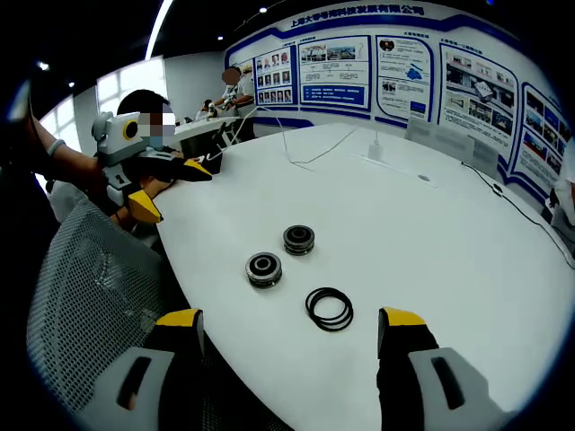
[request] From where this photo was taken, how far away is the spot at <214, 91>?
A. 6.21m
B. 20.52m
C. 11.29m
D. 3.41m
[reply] D.
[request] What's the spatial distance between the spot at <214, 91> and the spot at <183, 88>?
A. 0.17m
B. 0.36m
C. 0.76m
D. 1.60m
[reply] C.
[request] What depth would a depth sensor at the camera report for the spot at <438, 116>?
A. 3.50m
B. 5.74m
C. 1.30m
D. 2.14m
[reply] C.
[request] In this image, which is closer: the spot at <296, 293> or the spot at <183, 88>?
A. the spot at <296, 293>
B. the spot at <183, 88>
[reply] A.
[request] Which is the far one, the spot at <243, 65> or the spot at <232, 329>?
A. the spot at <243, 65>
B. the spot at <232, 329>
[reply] A.
